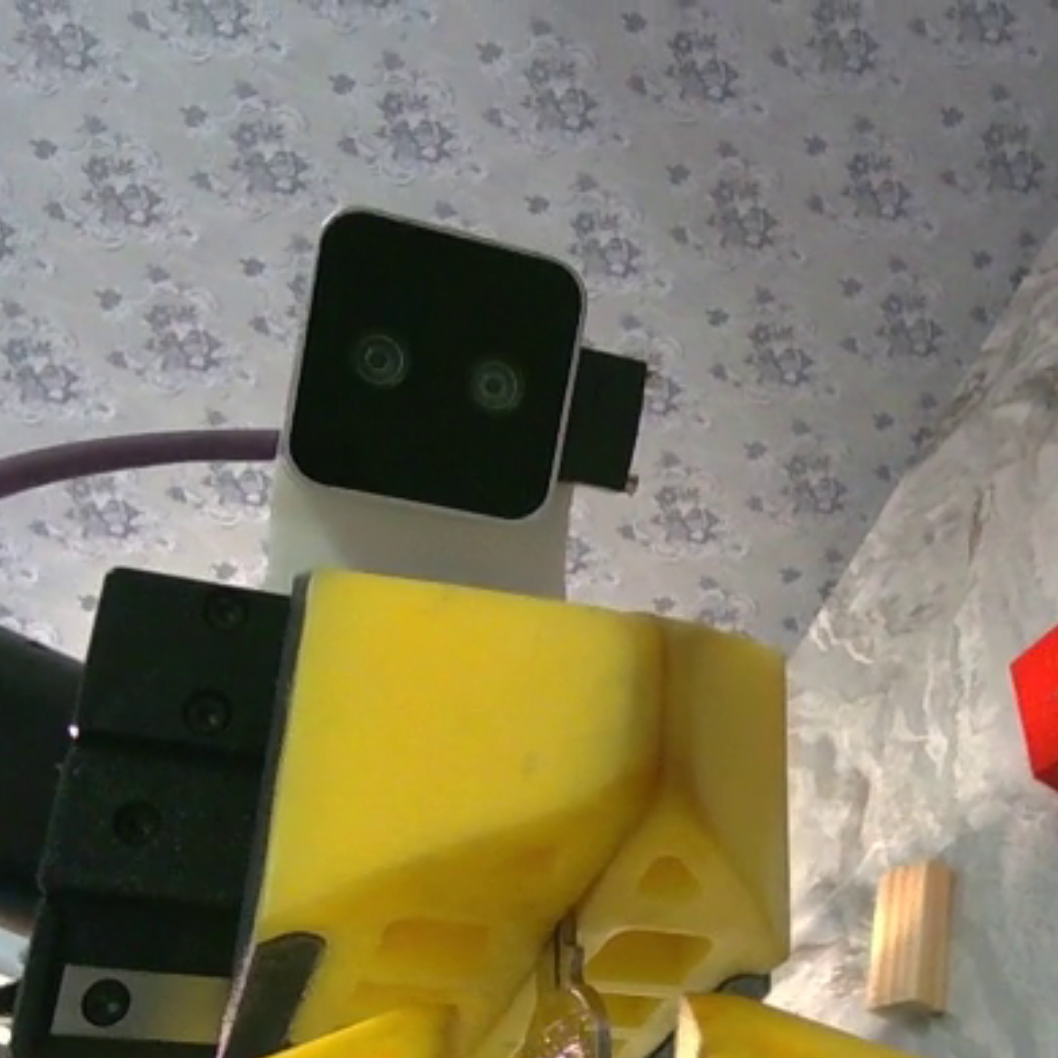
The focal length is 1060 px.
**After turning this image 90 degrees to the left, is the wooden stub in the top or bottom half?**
top

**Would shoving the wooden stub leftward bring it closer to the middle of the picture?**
yes

